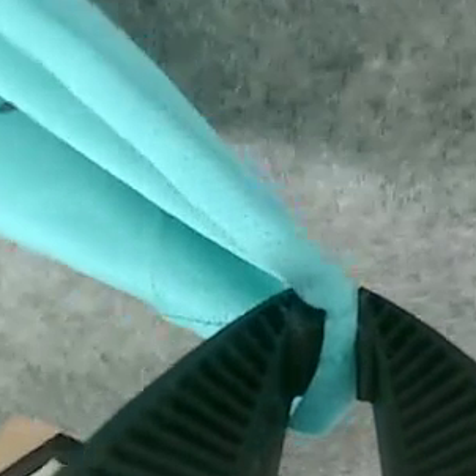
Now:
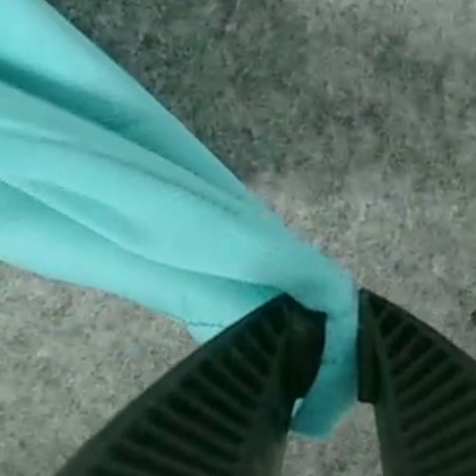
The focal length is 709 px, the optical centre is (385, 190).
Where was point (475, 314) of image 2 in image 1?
out of view
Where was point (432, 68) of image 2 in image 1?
out of view
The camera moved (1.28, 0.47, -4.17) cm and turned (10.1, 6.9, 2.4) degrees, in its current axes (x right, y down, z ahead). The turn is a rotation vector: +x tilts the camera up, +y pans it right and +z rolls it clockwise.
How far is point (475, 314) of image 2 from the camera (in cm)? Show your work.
Same point in image 1: out of view, so can't triangulate
Depth by eye ≈ 24.3 cm
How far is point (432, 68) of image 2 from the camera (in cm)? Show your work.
Same point in image 1: out of view, so can't triangulate
Depth by eye ≈ 22.8 cm
